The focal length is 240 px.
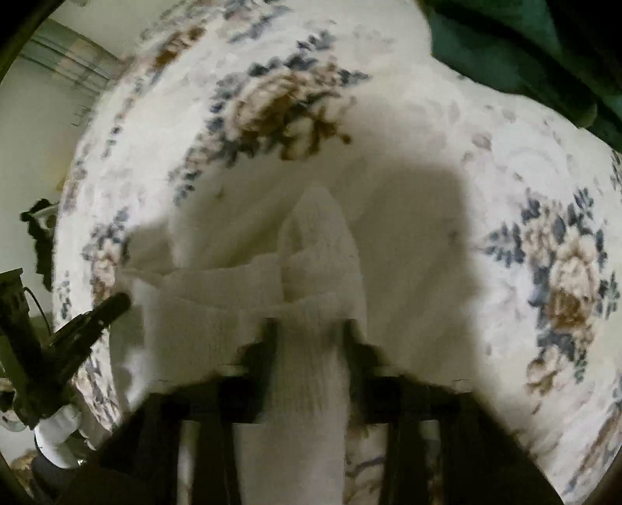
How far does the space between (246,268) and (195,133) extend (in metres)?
0.12

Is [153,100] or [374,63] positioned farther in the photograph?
[153,100]

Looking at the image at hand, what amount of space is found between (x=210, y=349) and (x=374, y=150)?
6.07 inches

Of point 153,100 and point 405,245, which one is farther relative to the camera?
point 153,100

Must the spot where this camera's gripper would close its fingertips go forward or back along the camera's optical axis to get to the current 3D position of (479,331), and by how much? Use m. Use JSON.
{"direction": "back", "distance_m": 0.023}

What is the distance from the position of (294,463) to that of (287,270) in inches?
4.64

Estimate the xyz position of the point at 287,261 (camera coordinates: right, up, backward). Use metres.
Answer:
(-0.011, -0.001, -0.116)

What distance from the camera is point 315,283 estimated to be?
0.361 ft

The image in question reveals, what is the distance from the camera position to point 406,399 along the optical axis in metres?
0.06

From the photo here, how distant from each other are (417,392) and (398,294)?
0.205 ft

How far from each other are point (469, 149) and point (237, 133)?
15.6 centimetres

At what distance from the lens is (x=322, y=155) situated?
0.431 ft

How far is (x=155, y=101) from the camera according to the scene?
0.18 meters

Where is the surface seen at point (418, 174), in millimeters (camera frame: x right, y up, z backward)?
(61, 48, -119)

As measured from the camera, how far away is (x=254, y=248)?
0.14m

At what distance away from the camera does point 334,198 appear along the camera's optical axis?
12.8 cm

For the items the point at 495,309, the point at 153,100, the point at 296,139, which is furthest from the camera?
the point at 153,100

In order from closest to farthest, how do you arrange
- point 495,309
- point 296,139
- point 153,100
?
point 495,309
point 296,139
point 153,100

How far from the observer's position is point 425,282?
0.12 m

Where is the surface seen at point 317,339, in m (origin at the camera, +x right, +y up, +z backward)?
(0.003, -0.037, -0.107)

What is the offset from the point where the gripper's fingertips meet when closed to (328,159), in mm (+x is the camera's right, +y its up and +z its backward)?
(9, 95, -1)

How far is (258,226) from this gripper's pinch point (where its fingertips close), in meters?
0.07

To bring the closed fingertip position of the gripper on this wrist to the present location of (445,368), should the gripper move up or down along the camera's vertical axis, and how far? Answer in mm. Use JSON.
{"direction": "down", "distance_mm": 26}

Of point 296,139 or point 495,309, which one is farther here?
point 296,139

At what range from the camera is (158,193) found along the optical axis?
160 millimetres

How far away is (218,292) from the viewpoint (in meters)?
0.13

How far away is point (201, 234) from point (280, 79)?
13.0 centimetres
